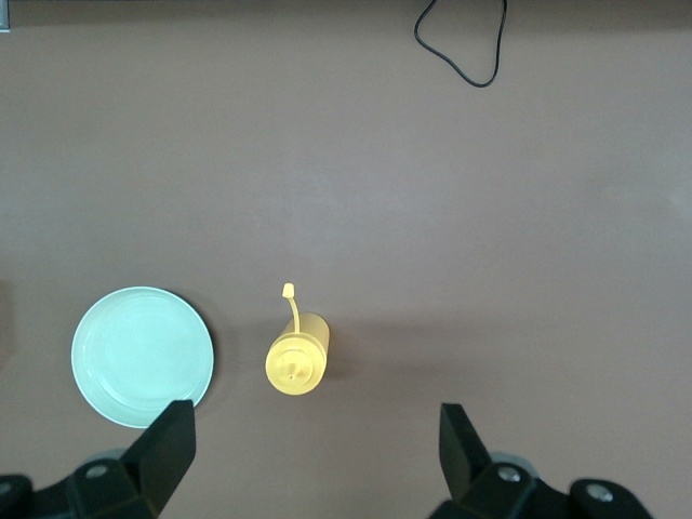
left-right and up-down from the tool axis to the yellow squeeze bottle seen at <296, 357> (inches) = left 1.6, down 2.7
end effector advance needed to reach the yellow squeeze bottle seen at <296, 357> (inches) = 10.2
